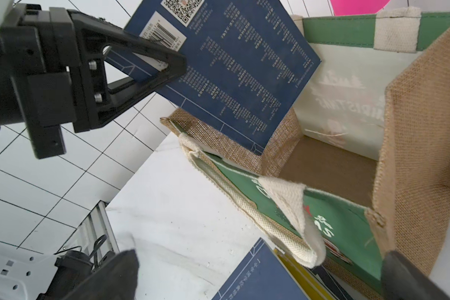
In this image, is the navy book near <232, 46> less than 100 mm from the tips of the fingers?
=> No.
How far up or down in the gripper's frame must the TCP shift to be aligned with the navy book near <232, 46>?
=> Up 44 mm.
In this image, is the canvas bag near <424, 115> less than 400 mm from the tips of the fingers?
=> Yes.
